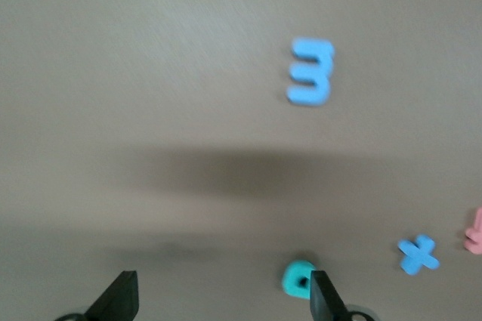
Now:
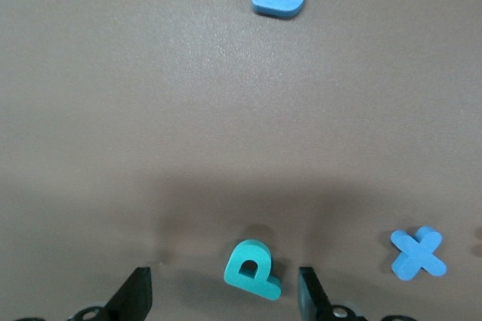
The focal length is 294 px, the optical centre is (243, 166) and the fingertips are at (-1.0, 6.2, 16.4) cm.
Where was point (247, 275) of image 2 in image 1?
[301, 287]
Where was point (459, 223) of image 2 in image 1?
[445, 230]
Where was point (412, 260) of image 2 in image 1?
[415, 260]
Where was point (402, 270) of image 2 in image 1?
[408, 268]
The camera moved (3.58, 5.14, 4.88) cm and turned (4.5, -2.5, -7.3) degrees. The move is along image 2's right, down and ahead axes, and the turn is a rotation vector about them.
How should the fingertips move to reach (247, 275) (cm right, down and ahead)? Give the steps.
Same point in image 1: (301, 287)
Lens distortion: small
Corrected for the turn = (301, 287) rotated by (-4.5, 2.5, 7.3) degrees = (299, 324)
Disparity in x = 299 − 247 = 52 px
Pixels from centre = 299 − 243 = 56 px
Depth = (focal length × move right − pixels from centre × move ahead) / disparity = (294 × 3.58 − 56 × 4.88) / 52 = (1052.52 − 273.28) / 52 = 779.24 / 52 = 15.0 cm
Right of the camera = (x − centre x) × depth / focal length = (247 − 243) × 15.0 / 294 = 0.2 cm
Down from the camera = (y − centre y) × depth / focal length = (275 − 166) × 15.0 / 294 = 5.6 cm
Offset = (right, down, depth) − fingertips = (0.2, 5.6, 15.0) − (-1.0, 6.2, 16.4) = (1.2, -0.6, -1.4) cm
Between the fingers? yes
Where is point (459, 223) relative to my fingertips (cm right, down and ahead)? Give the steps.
Same point in image 1: (445, 230)
Lens distortion: small
Corrected for the turn = (445, 230) rotated by (-4.5, 2.5, 7.3) degrees = (458, 285)
Disparity in y = 285 − 223 = 62 px
Pixels from centre = 285 − 166 = 119 px
Depth = (focal length × move down − pixels from centre × move ahead) / disparity = (294 × 5.14 − 119 × 4.88) / 62 = (1511.16 − 580.72) / 62 = 930.44 / 62 = 15.0 cm
Right of the camera ≈ 11.2 cm
Down from the camera ≈ 3.0 cm
Offset = (right, down, depth) − fingertips = (11.2, 3.0, 15.0) − (-1.0, 6.2, 16.4) = (12.2, -3.2, -1.4) cm
Between the fingers? no
